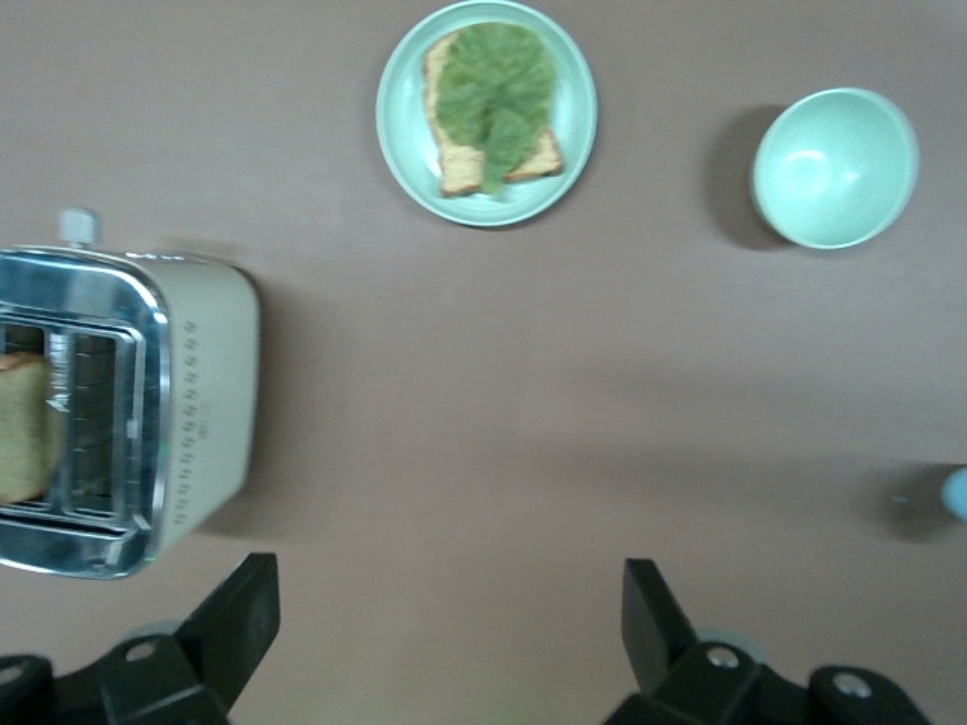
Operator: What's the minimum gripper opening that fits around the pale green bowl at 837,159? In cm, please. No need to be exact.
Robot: Somewhere near 14cm.
